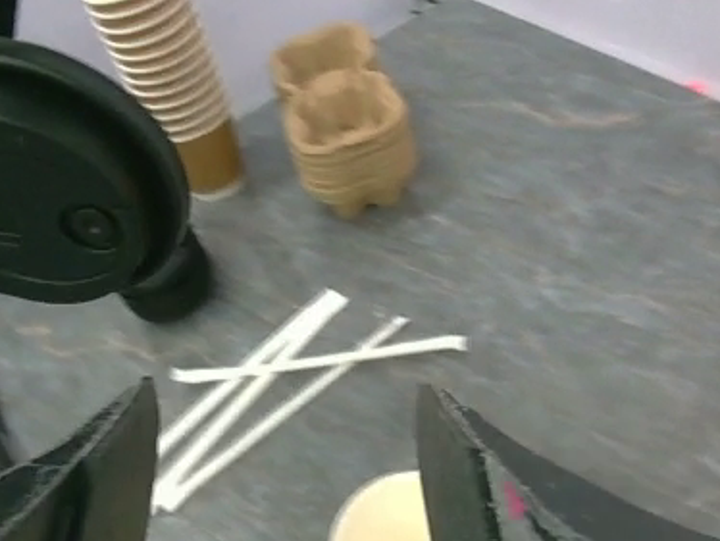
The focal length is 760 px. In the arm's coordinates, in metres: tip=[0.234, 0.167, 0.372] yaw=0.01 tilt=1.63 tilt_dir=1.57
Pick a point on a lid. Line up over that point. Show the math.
Lid: pixel (33, 172)
Going straight down, the gripper lands: below the image
Offset right in the image ≈ -0.065 m
Offset up in the image ≈ 0.074 m
Image right, in the arm's axes = (cos(yaw), sin(yaw)) = (cos(0.01), sin(0.01)) = (1.000, 0.010)
Image up, in the arm's axes = (-sin(yaw), cos(yaw)) = (-0.010, 1.000)
Move = offset right × image right + offset up × image up = -0.065 × (1.000, 0.010) + 0.074 × (-0.010, 1.000) = (-0.066, 0.073) m
Goal = tip + move = (0.234, 0.167) + (-0.066, 0.073) = (0.168, 0.240) m
Length of the move = √((-0.066)² + 0.073²) = 0.098 m
Already lined up (within 0.02 m)? 0.098 ≥ 0.02, so no
